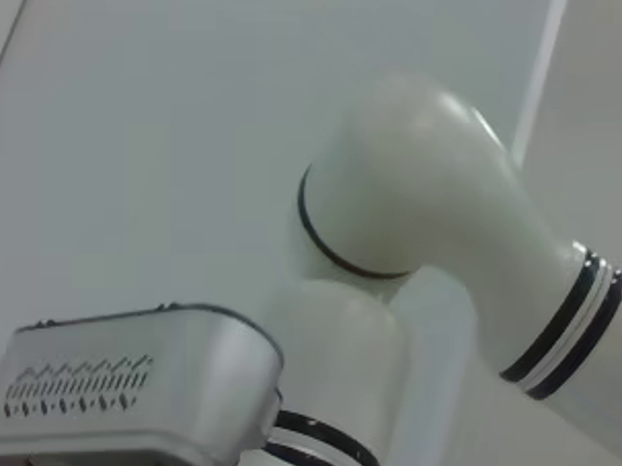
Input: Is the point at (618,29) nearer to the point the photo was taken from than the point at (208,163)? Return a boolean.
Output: False
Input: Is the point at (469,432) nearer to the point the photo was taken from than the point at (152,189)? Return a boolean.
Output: False
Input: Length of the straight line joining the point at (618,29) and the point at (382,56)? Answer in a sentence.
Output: I get 47.4 inches.
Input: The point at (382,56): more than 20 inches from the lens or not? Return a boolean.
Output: True
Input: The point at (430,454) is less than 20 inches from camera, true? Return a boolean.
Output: False
